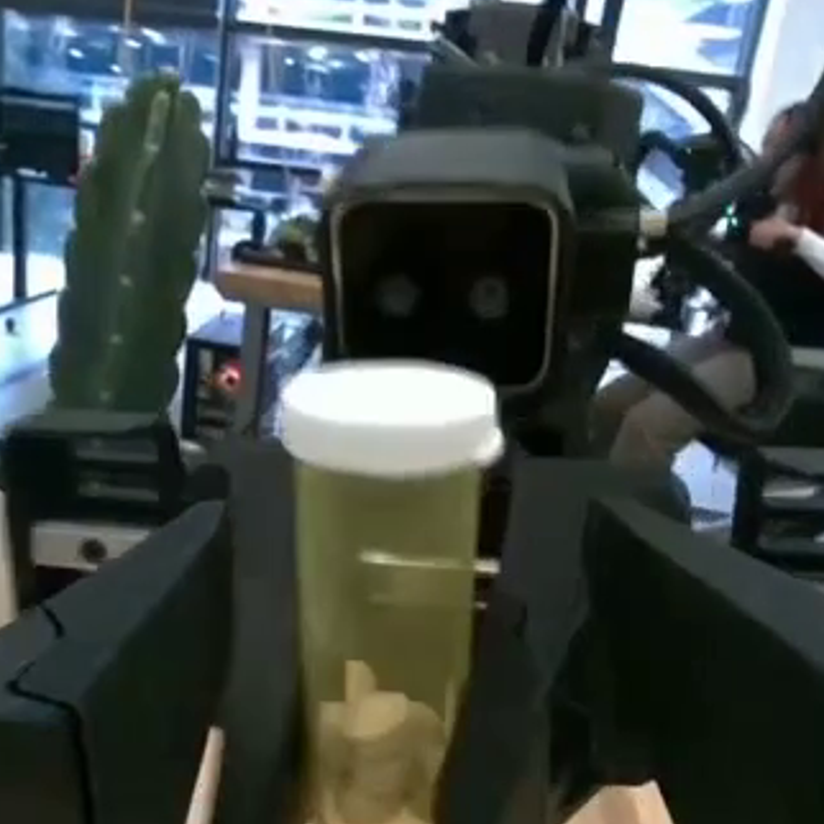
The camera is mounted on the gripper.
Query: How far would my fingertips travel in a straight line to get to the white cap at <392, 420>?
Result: Approx. 0.023 meters
